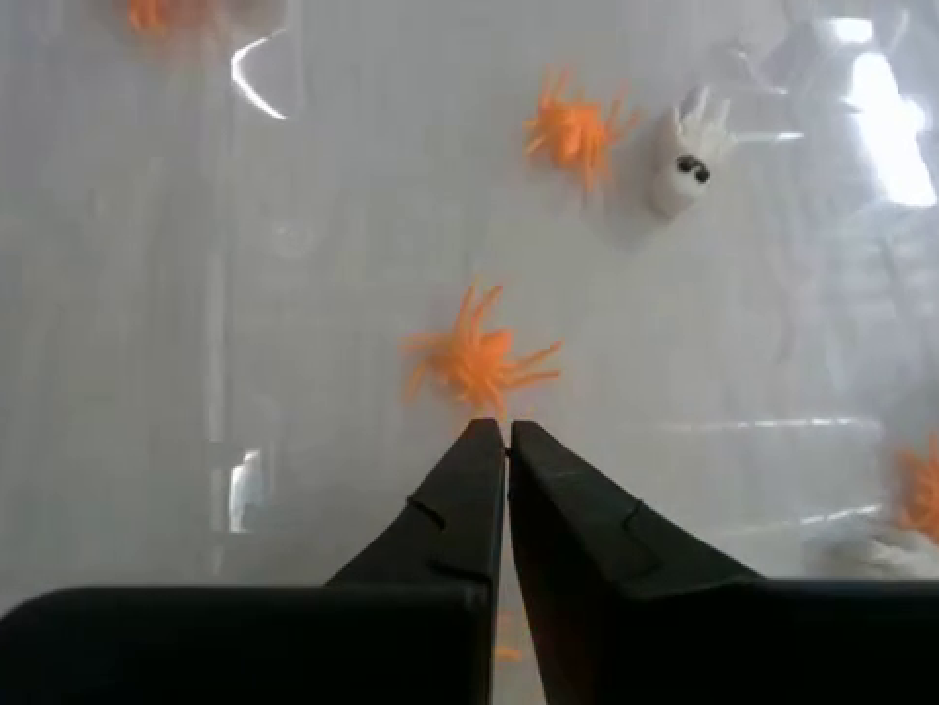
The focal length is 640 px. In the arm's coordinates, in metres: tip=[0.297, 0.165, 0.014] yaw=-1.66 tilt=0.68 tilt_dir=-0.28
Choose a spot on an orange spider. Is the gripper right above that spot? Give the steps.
Orange spider: at (486, 398)
Where the gripper would land: (490, 473)
Gap right in the picture ≈ -0.001 m
Gap up in the picture ≈ 0.015 m
Picture right, in the arm's axes = (cos(yaw), sin(yaw)) = (cos(-1.66), sin(-1.66)) = (-0.089, -0.996)
Picture up, in the arm's axes = (-sin(yaw), cos(yaw)) = (0.996, -0.089)
Move = gap right × picture right + gap up × picture up = -0.001 × (-0.089, -0.996) + 0.015 × (0.996, -0.089) = (0.015, 0.000) m
Goal = tip + move = (0.297, 0.165) + (0.015, 0.000) = (0.312, 0.165) m
Distance to move = √(0.015² + 0.000²) = 0.015 m
Lined up (within 0.02 m)? 0.015 < 0.02, so yes
